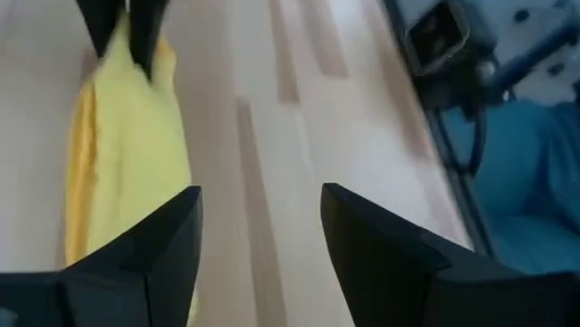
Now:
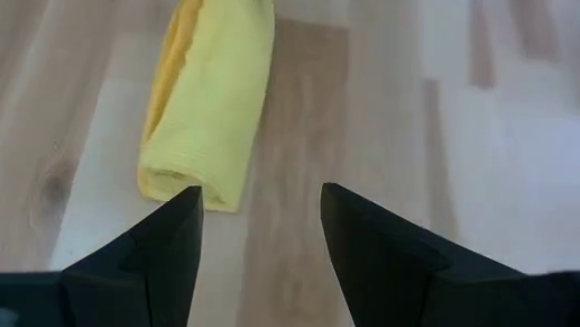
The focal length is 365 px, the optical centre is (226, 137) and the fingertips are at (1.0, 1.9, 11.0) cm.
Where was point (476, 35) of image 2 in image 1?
[280, 59]
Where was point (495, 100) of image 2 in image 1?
[299, 114]
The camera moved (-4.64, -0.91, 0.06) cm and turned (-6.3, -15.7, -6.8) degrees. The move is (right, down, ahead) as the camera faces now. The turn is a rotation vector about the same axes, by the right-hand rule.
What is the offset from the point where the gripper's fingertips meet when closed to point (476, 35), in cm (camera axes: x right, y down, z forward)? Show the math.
In image 1: (280, 59)
Lens distortion: small
Corrected for the turn = (280, 59) rotated by (6.3, 15.7, 6.8) degrees = (406, 21)
Parallax in x = 406 - 476 = -70 px
Pixels from centre = 406 - 226 = 180 px
Depth = (focal length · move right - pixels from centre · move ahead) / parallax = (365 · (-4.64) - 180 · 0.06) / (-70) = (-1693.6 - 10.8) / (-70) = -1704.4 / (-70) = 24.3 cm
Right of the camera ≈ 16.9 cm
Down from the camera ≈ -6.9 cm
From the fingertips = (right, down, depth) - fingertips = (16.9, -6.9, 24.3) - (1.0, 1.9, 11.0) = (15.9, -8.8, 13.3) cm
Between the fingers? no
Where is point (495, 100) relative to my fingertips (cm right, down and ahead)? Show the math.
In image 1: (299, 114)
Lens distortion: small
Corrected for the turn = (299, 114) rotated by (6.3, 15.7, 6.8) degrees = (419, 85)
Parallax in x = 419 - 495 = -76 px
Pixels from centre = 419 - 226 = 193 px
Depth = (focal length · move right - pixels from centre · move ahead) / parallax = (365 · (-4.64) - 193 · 0.06) / (-76) = (-1693.6 - 11.58) / (-76) = -1705.18 / (-76) = 22.4 cm
Right of the camera ≈ 16.7 cm
Down from the camera ≈ -2.3 cm
From the fingertips = (right, down, depth) - fingertips = (16.7, -2.3, 22.4) - (1.0, 1.9, 11.0) = (15.7, -4.2, 11.4) cm
Between the fingers? no
